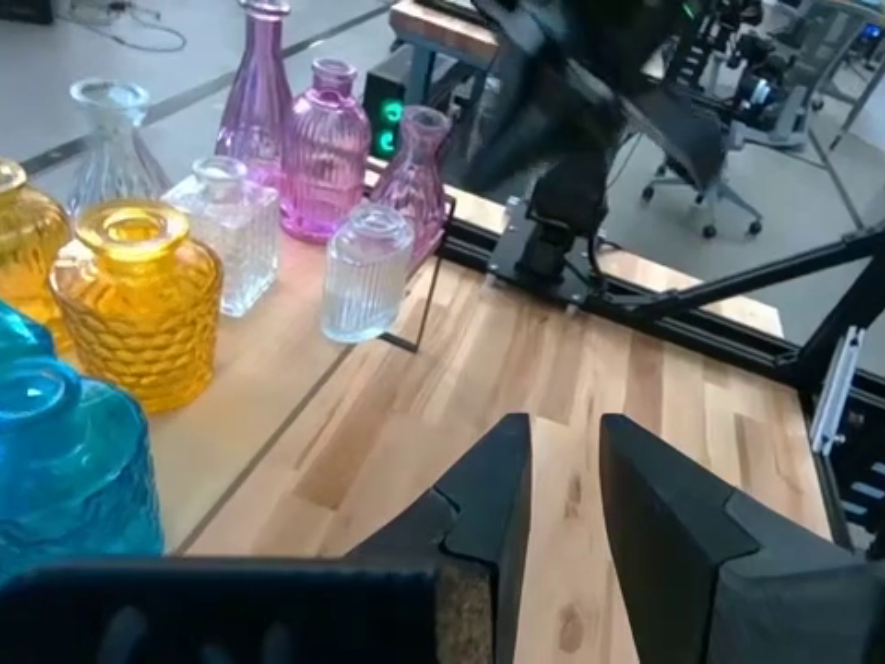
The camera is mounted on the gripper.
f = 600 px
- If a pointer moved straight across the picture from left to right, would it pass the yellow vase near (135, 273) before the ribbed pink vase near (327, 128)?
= yes
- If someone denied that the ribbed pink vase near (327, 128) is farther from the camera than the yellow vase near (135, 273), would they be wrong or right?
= wrong
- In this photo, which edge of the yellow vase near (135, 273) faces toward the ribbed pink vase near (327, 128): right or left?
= right
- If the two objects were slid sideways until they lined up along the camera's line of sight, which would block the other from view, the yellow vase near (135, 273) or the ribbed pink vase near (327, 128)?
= the yellow vase
